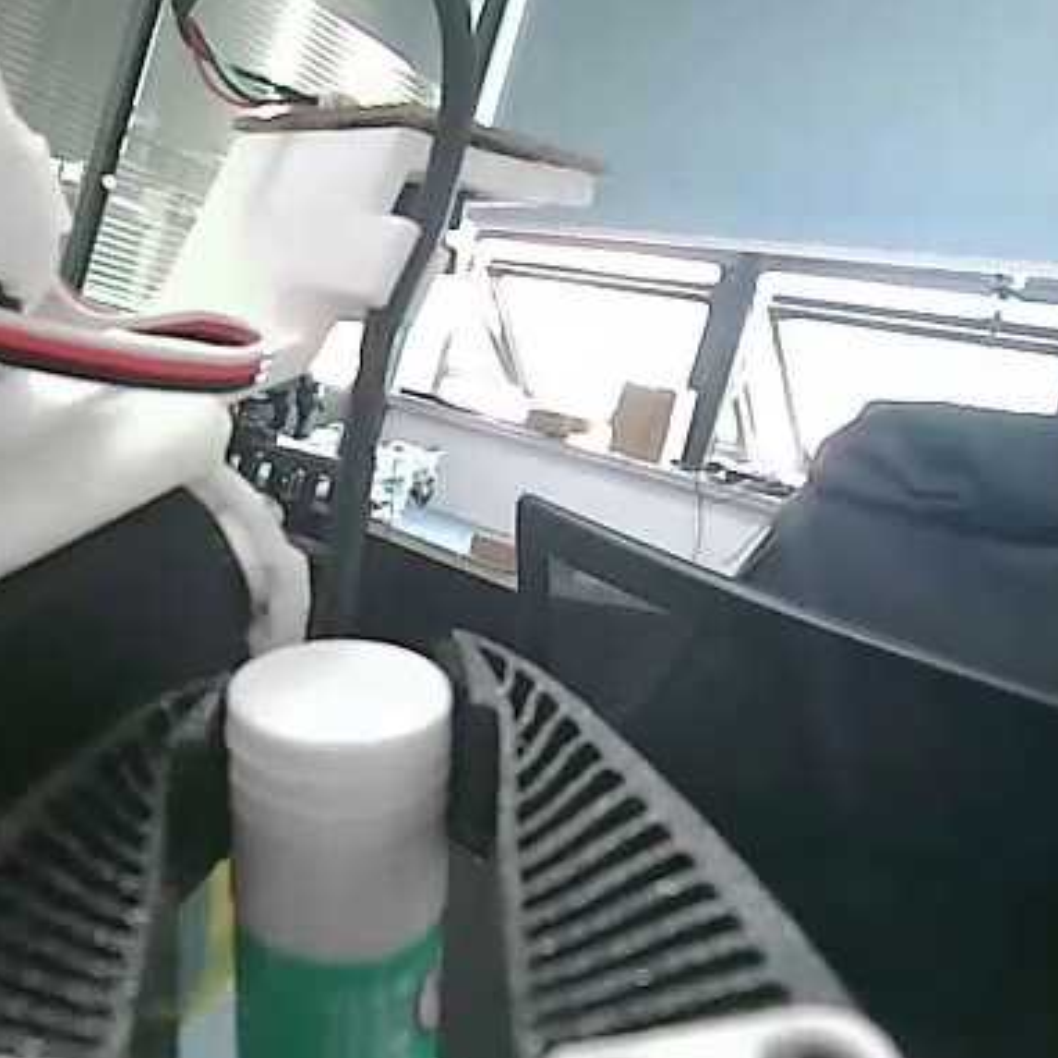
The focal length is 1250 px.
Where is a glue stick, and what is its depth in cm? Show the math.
Position in the image: (339, 929)
Opposite edges: (234, 893), (447, 893)
Size in pixels = 447 - 234 = 213 px
Real size ~ 2.1 cm
Distance from the camera = focal length * real size / size in pixels = 1250 * 2.1 / 213 = 12.3 cm
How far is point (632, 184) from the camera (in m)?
3.109
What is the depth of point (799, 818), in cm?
73.2
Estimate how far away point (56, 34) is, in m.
3.044
